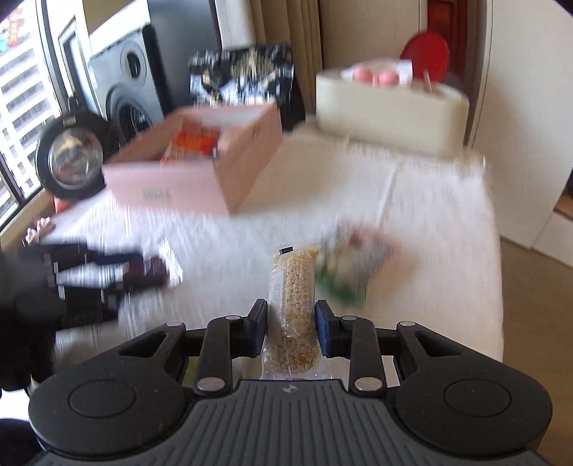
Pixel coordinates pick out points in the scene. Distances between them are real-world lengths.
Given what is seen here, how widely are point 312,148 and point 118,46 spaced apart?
901mm

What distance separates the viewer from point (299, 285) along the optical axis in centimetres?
13.3

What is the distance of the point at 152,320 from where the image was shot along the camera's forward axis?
207 millimetres

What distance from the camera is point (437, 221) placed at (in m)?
0.260

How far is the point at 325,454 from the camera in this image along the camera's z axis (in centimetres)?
3.6

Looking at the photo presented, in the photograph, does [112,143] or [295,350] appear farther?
[112,143]

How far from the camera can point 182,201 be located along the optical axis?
0.289m

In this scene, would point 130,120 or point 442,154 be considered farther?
point 130,120

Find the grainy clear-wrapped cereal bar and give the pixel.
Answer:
[293,305]

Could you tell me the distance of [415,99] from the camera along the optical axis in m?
0.293

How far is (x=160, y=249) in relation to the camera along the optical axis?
0.266 meters

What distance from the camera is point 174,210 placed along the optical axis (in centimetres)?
30.3

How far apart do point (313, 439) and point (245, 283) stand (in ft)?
0.635

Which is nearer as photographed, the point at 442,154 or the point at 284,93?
the point at 442,154

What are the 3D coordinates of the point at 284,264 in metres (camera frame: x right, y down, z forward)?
(-0.003, 0.011, 0.142)

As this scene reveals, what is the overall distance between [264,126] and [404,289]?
0.268 metres

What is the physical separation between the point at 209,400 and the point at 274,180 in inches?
12.04

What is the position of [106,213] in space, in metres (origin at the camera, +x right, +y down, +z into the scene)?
(-0.278, -0.045, 0.331)
